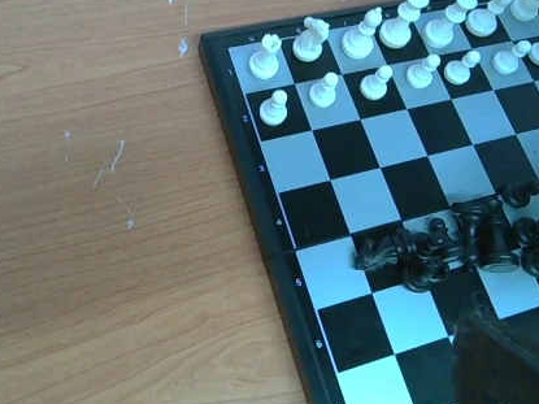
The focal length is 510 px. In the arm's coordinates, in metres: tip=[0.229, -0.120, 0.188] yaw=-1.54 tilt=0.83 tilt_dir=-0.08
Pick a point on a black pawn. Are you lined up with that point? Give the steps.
Black pawn: pixel (529, 229)
Where the gripper would land if lowered straight down: (176, 362)
Gap right in the image ≈ 0.191 m
Gap up in the image ≈ 0.068 m
Image right, in the arm's axes = (cos(yaw), sin(yaw)) = (cos(-1.54), sin(-1.54)) = (0.031, -1.000)
Image up, in the arm's axes = (-sin(yaw), cos(yaw)) = (1.000, 0.031)
Move = gap right × image right + gap up × image up = 0.191 × (0.031, -1.000) + 0.068 × (1.000, 0.031) = (0.074, -0.189) m
Goal = tip + move = (0.229, -0.120) + (0.074, -0.189) = (0.303, -0.309) m
Distance to move = √(0.074² + (-0.189)²) = 0.203 m
Lined up (within 0.02 m)? 0.203 ≥ 0.02, so no
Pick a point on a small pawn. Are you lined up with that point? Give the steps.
Small pawn: pixel (356, 43)
Where the gripper would land if lowered straight down: (176, 362)
Gap right in the image ≈ 0.103 m
Gap up in the image ≈ 0.183 m
Image right, in the arm's axes = (cos(yaw), sin(yaw)) = (cos(-1.54), sin(-1.54)) = (0.031, -1.000)
Image up, in the arm's axes = (-sin(yaw), cos(yaw)) = (1.000, 0.031)
Move = gap right × image right + gap up × image up = 0.103 × (0.031, -1.000) + 0.183 × (1.000, 0.031) = (0.186, -0.097) m
Goal = tip + move = (0.229, -0.120) + (0.186, -0.097) = (0.415, -0.217) m
Distance to move = √(0.186² + (-0.097)²) = 0.210 m
Lined up (within 0.02 m)? 0.210 ≥ 0.02, so no
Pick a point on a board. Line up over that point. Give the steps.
Board: pixel (359, 168)
Where the gripper would land if lowered straight down: (176, 362)
Gap right in the image ≈ 0.099 m
Gap up in the image ≈ 0.103 m
Image right, in the arm's axes = (cos(yaw), sin(yaw)) = (cos(-1.54), sin(-1.54)) = (0.031, -1.000)
Image up, in the arm's axes = (-sin(yaw), cos(yaw)) = (1.000, 0.031)
Move = gap right × image right + gap up × image up = 0.099 × (0.031, -1.000) + 0.103 × (1.000, 0.031) = (0.106, -0.096) m
Goal = tip + move = (0.229, -0.120) + (0.106, -0.096) = (0.335, -0.216) m
Distance to move = √(0.106² + (-0.096)²) = 0.143 m
Lined up already (within 0.02 m)? 0.143 ≥ 0.02, so no
